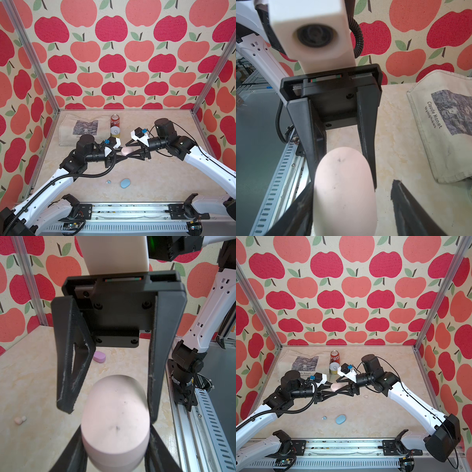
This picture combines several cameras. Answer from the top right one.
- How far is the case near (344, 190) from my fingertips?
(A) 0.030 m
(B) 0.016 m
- B
